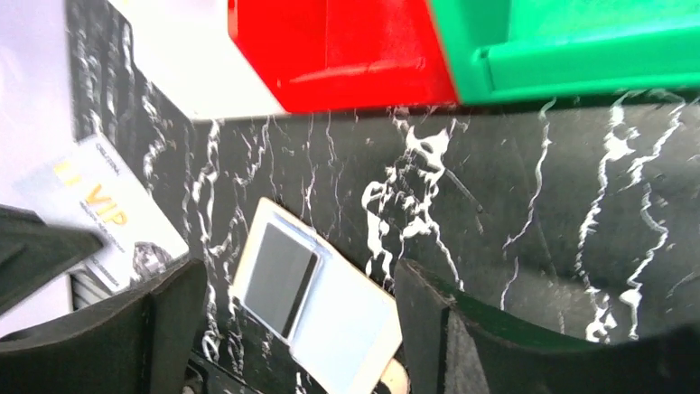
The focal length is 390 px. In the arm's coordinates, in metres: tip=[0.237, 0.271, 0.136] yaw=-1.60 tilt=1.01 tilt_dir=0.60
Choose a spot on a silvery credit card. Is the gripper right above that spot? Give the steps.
Silvery credit card: at (84, 193)
Going straight down, the gripper lands at: (439, 231)
Error right in the image ~ -0.132 m
Error up in the image ~ 0.026 m
Image right, in the arm's axes = (cos(yaw), sin(yaw)) = (cos(-1.60), sin(-1.60)) = (-0.029, -1.000)
Image up, in the arm's axes = (-sin(yaw), cos(yaw)) = (1.000, -0.029)
Move = error right * image right + error up * image up = -0.132 * (-0.029, -1.000) + 0.026 * (1.000, -0.029) = (0.030, 0.131) m
Goal = tip + move = (0.237, 0.271) + (0.030, 0.131) = (0.267, 0.402) m
Distance to move = sqrt(0.030**2 + 0.131**2) = 0.134 m
Lined up (within 0.02 m)? 0.134 >= 0.02, so no
